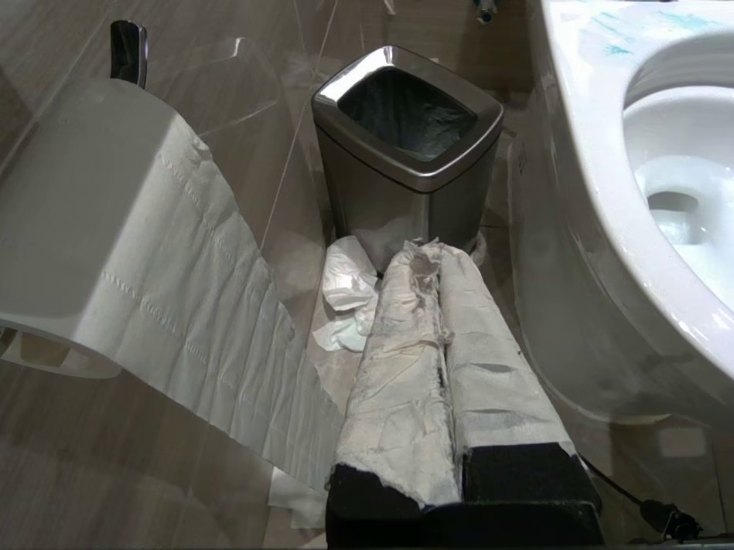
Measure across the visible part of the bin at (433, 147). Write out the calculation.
Real size ≈ 24.7 cm
Opposite edges: (324, 170), (499, 134)
Size in the image = √((499 − 324)² + (170 − 134)²) = 179 px
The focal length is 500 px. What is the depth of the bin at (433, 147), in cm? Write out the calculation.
Distance = focal length × real size / size in the image = 500 × 24.7 / 179 = 69.0 cm
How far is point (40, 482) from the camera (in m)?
0.26
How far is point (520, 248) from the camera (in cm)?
84.5
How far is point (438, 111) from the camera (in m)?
0.71
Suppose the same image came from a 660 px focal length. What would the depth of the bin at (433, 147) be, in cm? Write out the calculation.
Distance = focal length × real size / size in the image = 660 × 24.7 / 179 = 91.1 cm
